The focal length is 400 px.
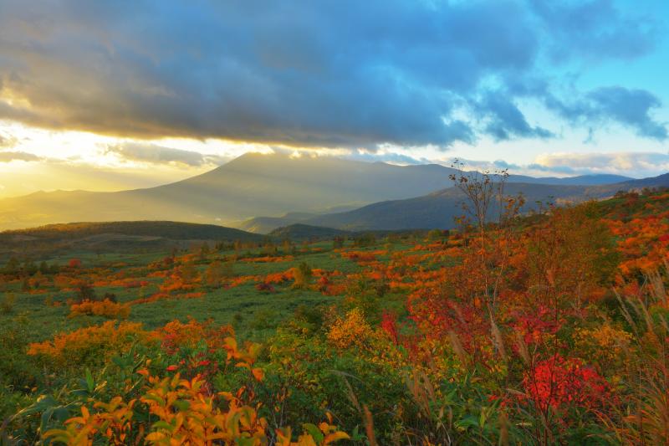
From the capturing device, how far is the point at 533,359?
2559 millimetres

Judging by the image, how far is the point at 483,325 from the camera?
605 cm

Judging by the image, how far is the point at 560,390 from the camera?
363 cm

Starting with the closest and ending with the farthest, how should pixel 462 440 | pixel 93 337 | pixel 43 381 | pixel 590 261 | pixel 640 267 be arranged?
pixel 462 440, pixel 43 381, pixel 93 337, pixel 590 261, pixel 640 267

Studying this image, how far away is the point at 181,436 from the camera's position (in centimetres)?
189

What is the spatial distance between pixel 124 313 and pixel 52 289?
65.3ft

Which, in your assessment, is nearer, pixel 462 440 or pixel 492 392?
pixel 462 440

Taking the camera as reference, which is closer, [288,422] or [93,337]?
[288,422]

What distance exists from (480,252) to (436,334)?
179 centimetres

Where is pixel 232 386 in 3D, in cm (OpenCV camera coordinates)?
(-99, 157, 384)

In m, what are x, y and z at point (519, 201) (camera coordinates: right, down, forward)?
(3.41, -0.40, 7.33)

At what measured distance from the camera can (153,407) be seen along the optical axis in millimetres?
2080

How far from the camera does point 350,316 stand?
361 inches

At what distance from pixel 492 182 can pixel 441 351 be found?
306 centimetres

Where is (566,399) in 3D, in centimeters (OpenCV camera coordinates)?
(218, 166, 373)

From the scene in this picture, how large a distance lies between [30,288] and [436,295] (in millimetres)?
38221

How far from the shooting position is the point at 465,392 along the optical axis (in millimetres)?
3850

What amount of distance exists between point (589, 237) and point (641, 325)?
23.0 ft

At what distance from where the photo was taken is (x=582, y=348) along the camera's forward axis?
7297 mm

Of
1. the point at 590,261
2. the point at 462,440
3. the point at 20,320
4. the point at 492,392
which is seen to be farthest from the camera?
the point at 590,261

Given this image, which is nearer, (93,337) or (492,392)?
(492,392)

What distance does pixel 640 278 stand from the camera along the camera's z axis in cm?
1669

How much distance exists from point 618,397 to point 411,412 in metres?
2.01
